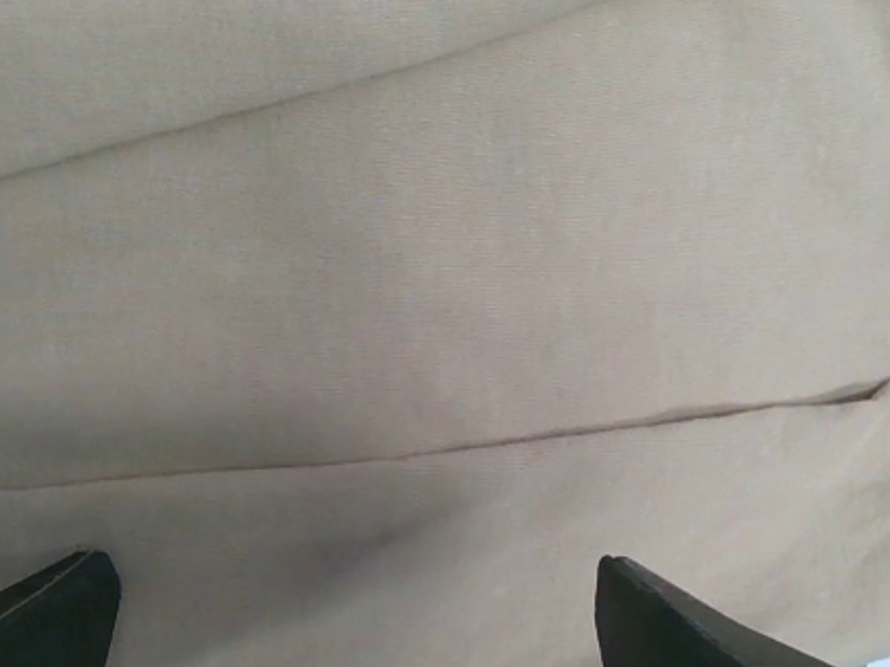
**Question:** Report the distance the tan cloth at 364,275 lies ahead of the fingertips along the gripper's heading. Report lengths in meters. Number only.
**Answer:** 0.047

**Question:** For alignment with the tan cloth at 364,275, what lateral step should the arm take? Report lengths in meters. Number only. Count right as positive.
**Answer:** +0.002

